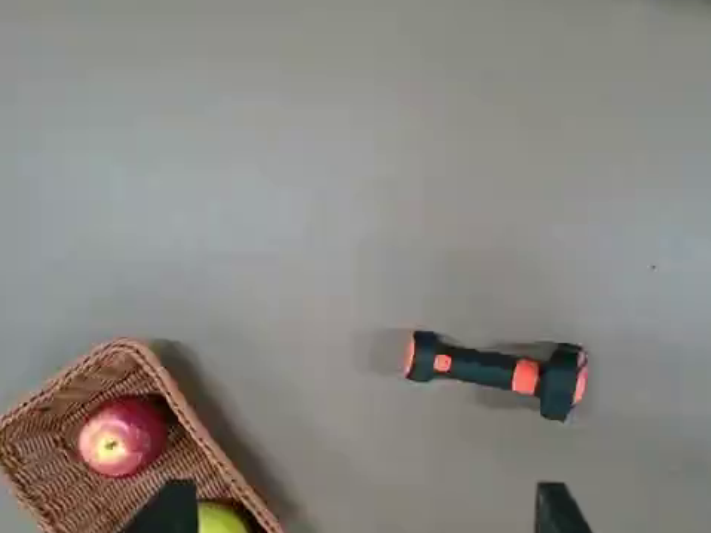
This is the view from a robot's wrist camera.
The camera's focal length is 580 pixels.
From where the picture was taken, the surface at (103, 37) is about 63.2cm away.
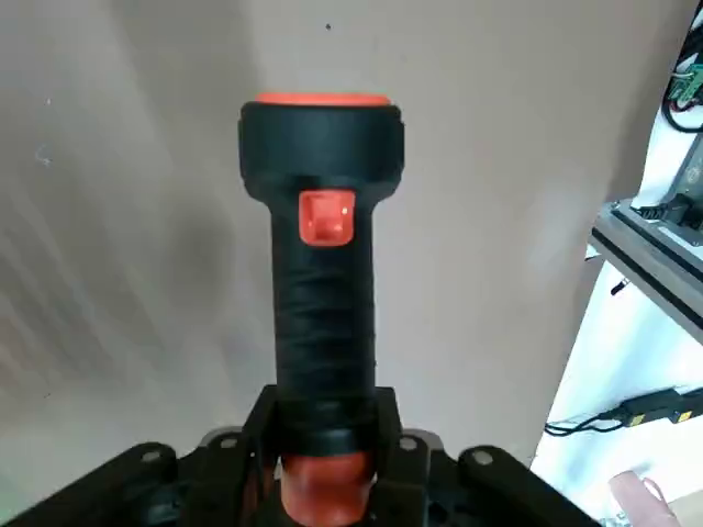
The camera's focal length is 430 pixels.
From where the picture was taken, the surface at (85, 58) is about 26.7cm away.
